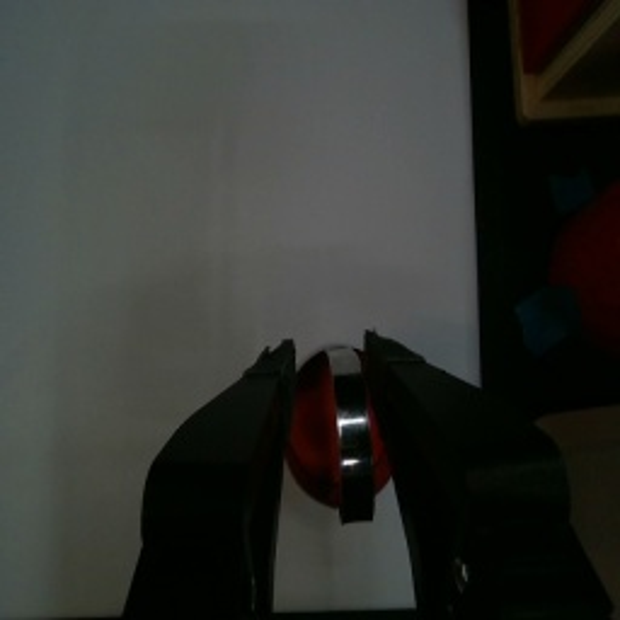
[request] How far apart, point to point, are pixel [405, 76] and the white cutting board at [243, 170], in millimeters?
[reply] 100
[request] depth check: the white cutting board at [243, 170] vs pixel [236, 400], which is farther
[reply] white cutting board at [243, 170]
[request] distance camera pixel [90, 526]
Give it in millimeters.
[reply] 193
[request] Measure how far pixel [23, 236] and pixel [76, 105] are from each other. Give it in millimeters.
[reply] 61
